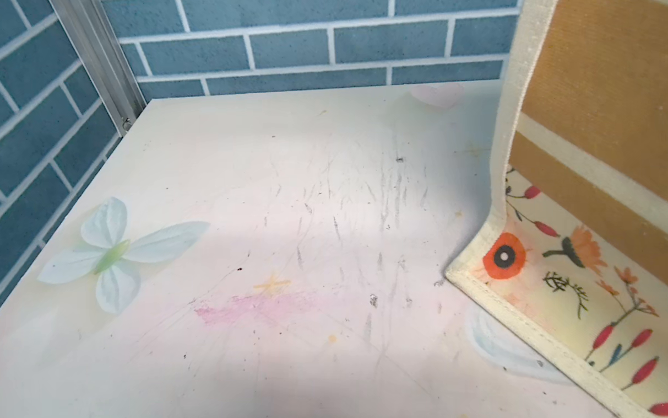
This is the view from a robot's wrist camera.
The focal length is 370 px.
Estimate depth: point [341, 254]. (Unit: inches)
About 10 in.

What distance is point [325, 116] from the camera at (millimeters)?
Around 381 mm.

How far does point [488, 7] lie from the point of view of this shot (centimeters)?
Depth: 38 cm.

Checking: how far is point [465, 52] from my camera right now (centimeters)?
The depth is 41 cm.

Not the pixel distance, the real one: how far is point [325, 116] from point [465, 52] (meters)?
Around 0.16 m, point to point.

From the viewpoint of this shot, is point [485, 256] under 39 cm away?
Yes

